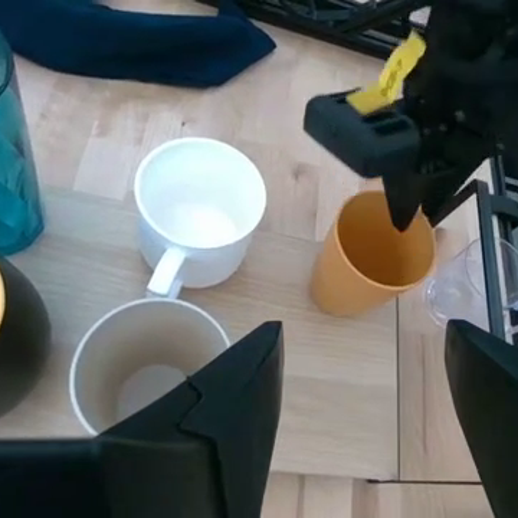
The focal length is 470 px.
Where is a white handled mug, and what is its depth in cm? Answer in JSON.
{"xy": [200, 189], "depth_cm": 31.4}
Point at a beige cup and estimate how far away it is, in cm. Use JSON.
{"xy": [373, 261], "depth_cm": 39.5}
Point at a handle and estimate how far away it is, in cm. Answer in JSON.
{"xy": [166, 282], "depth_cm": 28.9}
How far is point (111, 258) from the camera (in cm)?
36.8
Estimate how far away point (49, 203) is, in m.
0.370
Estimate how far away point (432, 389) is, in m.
0.459
